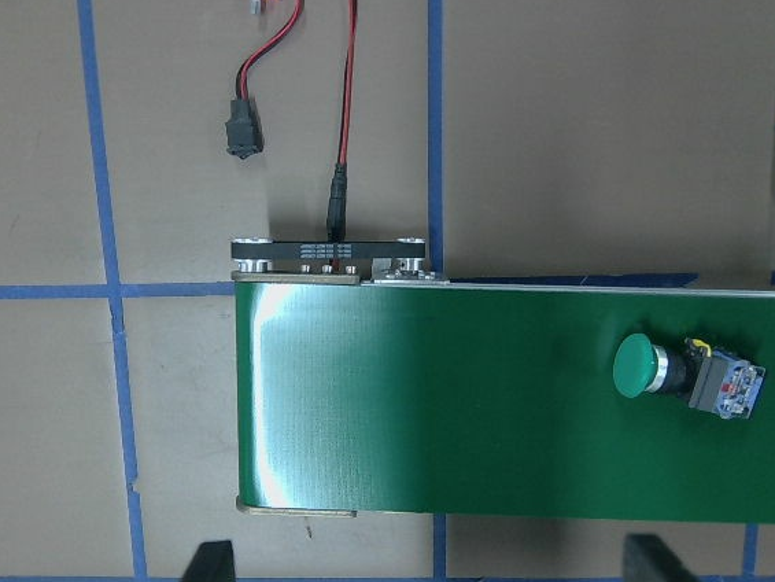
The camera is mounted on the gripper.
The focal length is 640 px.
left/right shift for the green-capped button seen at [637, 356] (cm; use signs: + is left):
-14.3
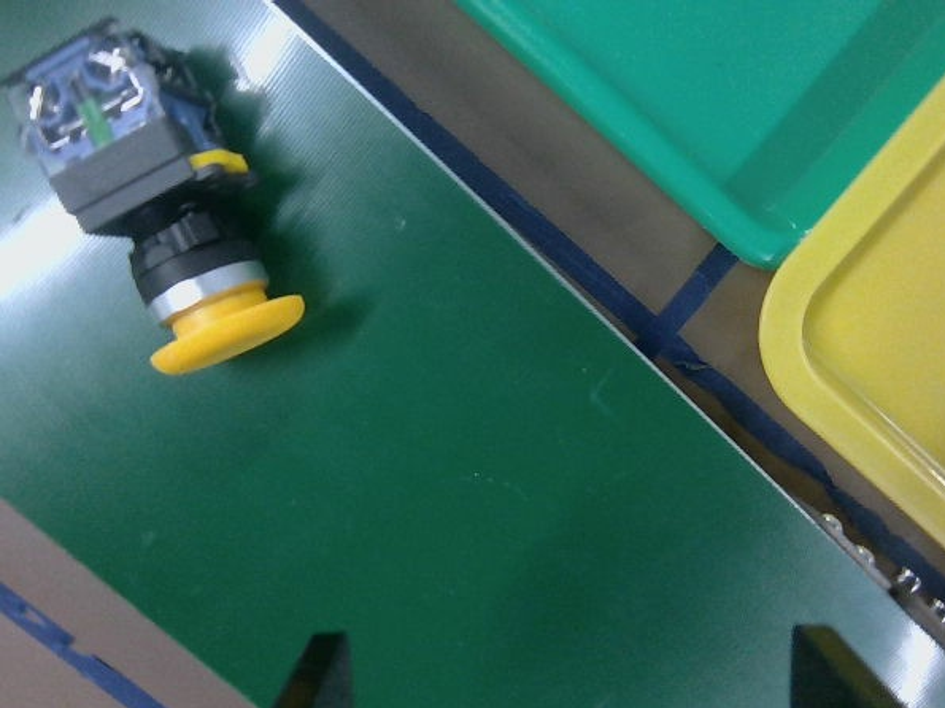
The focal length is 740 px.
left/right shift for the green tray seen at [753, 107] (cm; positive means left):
-7.3
